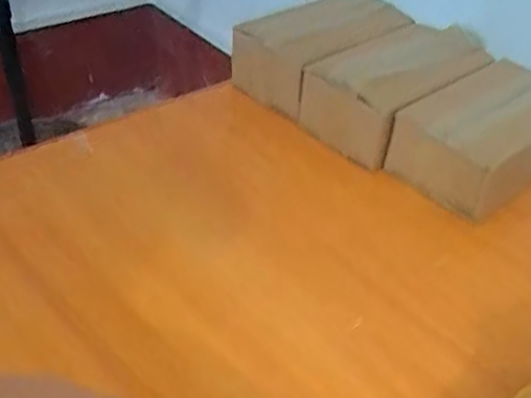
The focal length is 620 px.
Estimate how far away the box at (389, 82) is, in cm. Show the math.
Opposite edges: (329, 146), (456, 26)
Physical span: about 19.6 cm
Span in pixels = sqrt((456 - 329)^2 + (146 - 26)^2) = 175 px
Depth = focal length * physical span / span in pixels = 620 * 19.6 / 175 = 69.4 cm
